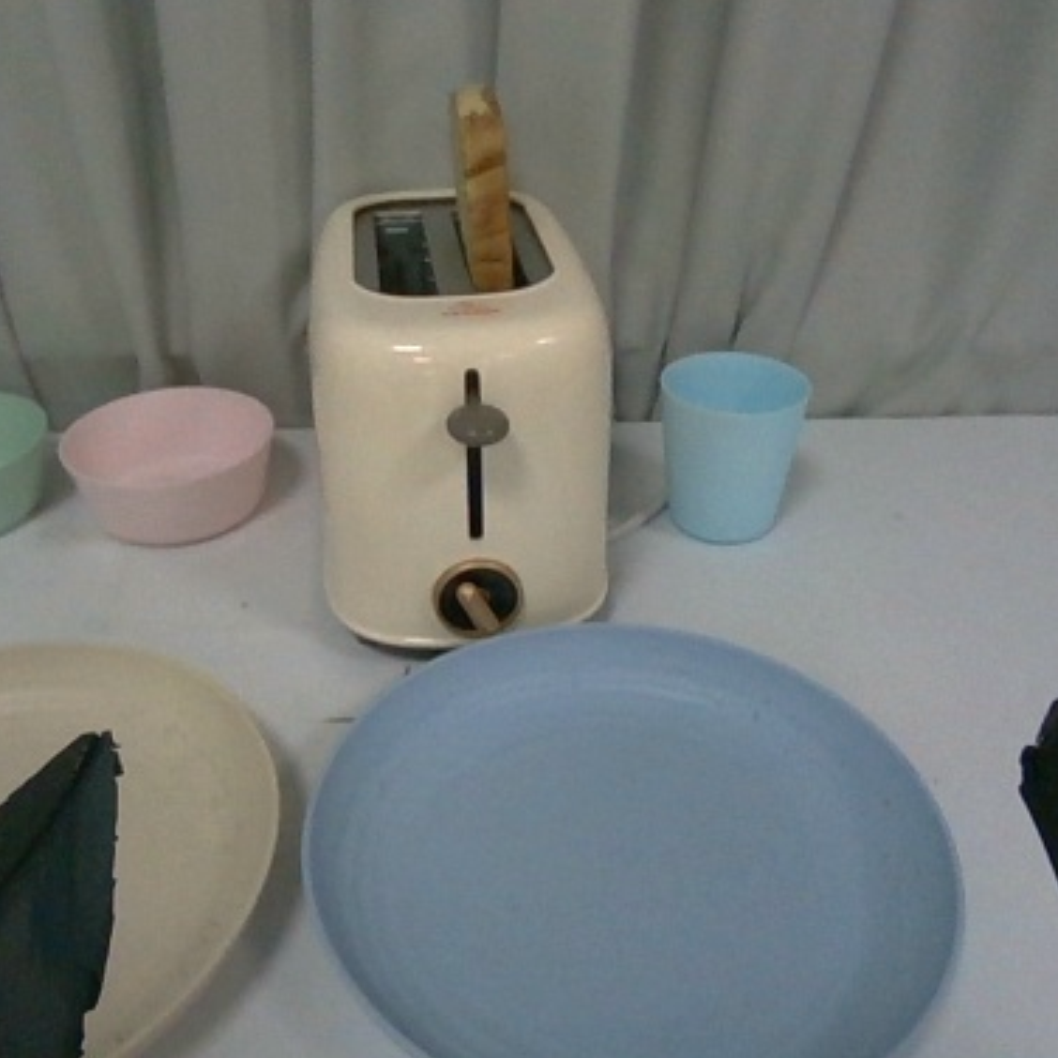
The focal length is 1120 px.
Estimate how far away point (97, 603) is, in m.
0.575
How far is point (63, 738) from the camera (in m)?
0.468
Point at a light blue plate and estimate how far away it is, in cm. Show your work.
Location: (631, 899)
Edge pixels: (346, 735), (917, 1021)
Apparent span = sqrt((917 - 346)^2 + (1021 - 735)^2) = 639 px
Actual span: about 21.8 cm
Depth = focal length * actual span / apparent span = 1120 * 21.8 / 639 = 38.2 cm
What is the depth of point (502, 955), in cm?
38.0
